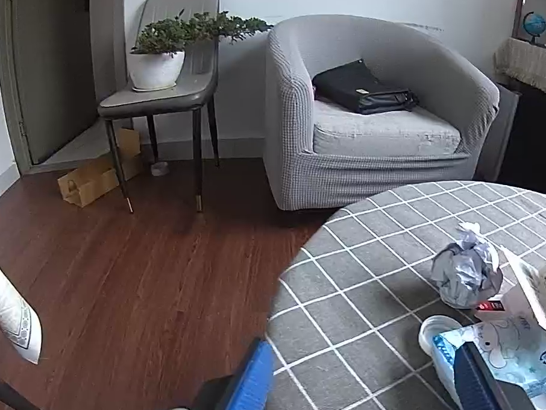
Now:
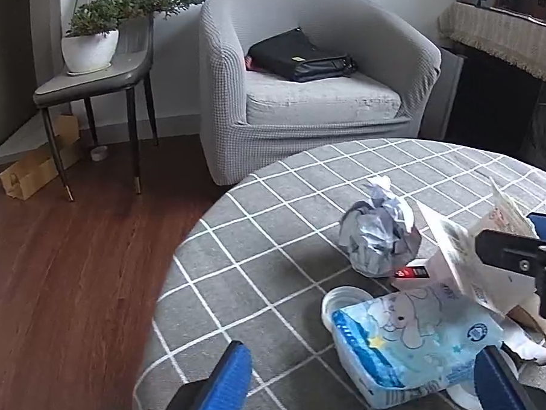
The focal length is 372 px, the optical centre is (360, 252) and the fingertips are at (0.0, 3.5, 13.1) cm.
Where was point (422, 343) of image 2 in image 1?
[505, 364]
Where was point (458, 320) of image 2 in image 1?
[532, 346]
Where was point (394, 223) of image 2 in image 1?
[483, 264]
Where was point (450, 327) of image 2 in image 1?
[526, 351]
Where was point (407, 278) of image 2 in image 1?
[486, 310]
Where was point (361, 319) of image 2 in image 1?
[457, 343]
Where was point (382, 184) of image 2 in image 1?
[474, 229]
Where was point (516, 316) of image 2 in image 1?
out of view
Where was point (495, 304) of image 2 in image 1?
out of view
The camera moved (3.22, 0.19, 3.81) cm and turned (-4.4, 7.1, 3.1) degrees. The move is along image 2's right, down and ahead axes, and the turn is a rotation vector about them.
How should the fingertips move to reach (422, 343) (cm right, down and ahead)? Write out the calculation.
In image 1: (505, 364)
Lens distortion: too large to triangulate
Estimated depth ~ 17.1 cm
Right of the camera = (x - centre x) * depth / focal length = (422 - 360) * 17.1 / 372 = 2.9 cm
Down from the camera = (y - centre y) * depth / focal length = (343 - 252) * 17.1 / 372 = 4.2 cm
Offset = (right, down, depth) - fingertips = (2.9, 4.2, 17.1) - (0.0, 3.5, 13.1) = (2.9, 0.7, 4.0) cm
Is that point where the fingertips would close? no
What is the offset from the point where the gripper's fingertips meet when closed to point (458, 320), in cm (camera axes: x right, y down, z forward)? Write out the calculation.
In image 1: (532, 346)
Lens distortion: too large to triangulate
Estimated depth ~ 18.3 cm
Right of the camera ~ 5.0 cm
Down from the camera ~ 3.5 cm
Offset = (right, down, depth) - fingertips = (5.0, 3.5, 18.3) - (0.0, 3.5, 13.1) = (5.0, 0.0, 5.2) cm
Is that point where the fingertips would close? no
